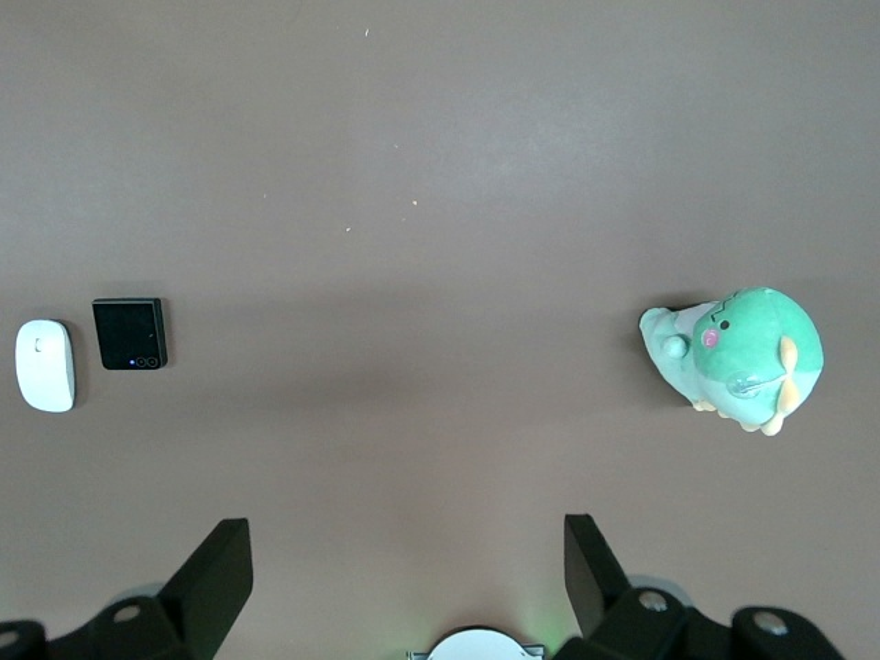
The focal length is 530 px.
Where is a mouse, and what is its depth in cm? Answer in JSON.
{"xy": [44, 356], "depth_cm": 60.6}
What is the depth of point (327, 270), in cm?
60.5
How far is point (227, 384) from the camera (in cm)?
63.8
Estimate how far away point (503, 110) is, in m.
0.564
